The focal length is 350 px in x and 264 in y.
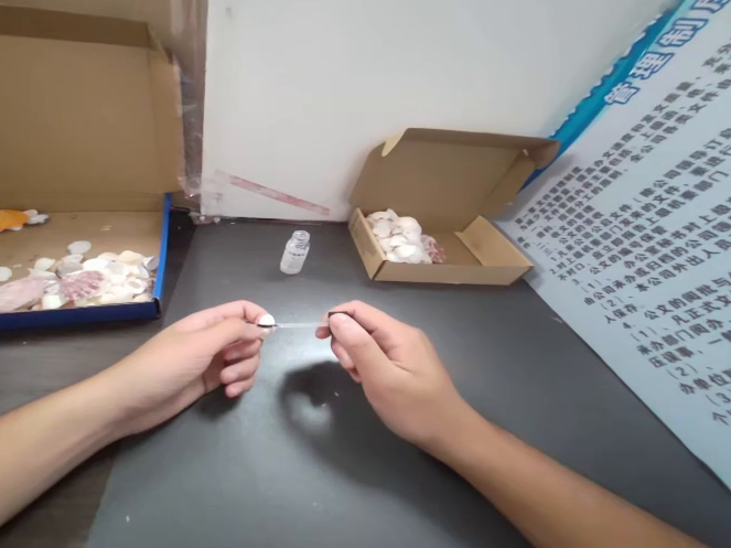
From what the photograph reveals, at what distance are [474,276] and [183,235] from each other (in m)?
0.345

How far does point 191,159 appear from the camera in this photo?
1.064 feet

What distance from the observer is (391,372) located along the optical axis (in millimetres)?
234

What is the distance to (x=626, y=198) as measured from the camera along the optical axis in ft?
1.299

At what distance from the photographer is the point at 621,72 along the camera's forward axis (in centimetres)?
38.0

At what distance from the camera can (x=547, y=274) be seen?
1.552ft

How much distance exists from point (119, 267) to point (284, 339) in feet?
0.587

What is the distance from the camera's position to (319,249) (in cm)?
43.4

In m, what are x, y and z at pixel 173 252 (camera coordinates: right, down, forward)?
(-0.212, -0.027, 0.351)

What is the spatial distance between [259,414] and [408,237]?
25.0cm

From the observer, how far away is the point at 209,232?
15.51 inches

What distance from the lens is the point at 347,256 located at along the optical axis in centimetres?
44.0

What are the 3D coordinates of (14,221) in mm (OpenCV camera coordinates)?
(-393, -71, 299)

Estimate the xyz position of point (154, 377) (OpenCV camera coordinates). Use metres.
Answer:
(-0.121, 0.081, 0.194)

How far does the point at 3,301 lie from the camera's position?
227 millimetres

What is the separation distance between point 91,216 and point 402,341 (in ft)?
1.310

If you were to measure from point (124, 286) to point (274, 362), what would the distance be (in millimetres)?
155
